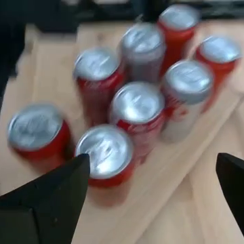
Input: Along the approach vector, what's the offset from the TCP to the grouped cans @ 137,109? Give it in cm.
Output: Roughly 13.6 cm ahead of the tips.
